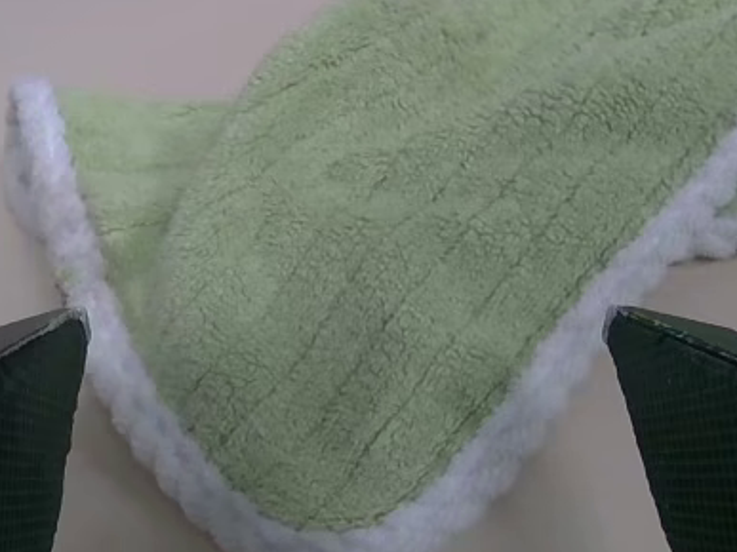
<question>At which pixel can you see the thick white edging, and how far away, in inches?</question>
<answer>(145, 438), 5 inches</answer>
